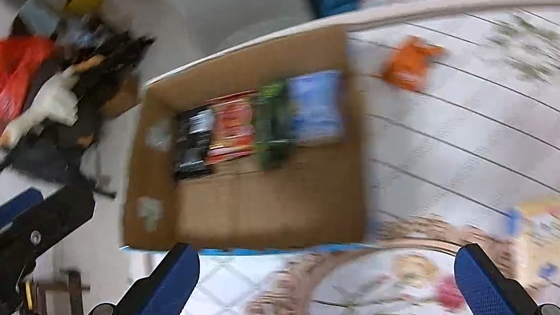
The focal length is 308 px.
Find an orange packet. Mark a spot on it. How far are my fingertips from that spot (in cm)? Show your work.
Where the fingertips would meet: pixel (328, 241), depth ≈ 12.9 cm
Orange packet: pixel (409, 61), depth ≈ 38.4 cm
Forward = object depth − fingertip depth = 38.4 − 12.9 = 25.5 cm
Right of the fingertips ≈ 11.0 cm
Down from the fingertips ≈ -16.2 cm
Total distance = √(forward² + right² + down²) = √(25.5² + 11.0² + (-16.2)²) = 32.2 cm
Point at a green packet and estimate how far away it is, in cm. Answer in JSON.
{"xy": [274, 123], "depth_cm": 40.1}
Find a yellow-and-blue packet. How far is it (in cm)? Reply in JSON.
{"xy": [558, 234], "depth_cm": 27.0}
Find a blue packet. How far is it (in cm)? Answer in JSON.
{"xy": [319, 106], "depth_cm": 38.9}
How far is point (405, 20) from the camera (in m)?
0.453
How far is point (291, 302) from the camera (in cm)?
37.7
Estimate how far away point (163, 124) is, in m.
0.456
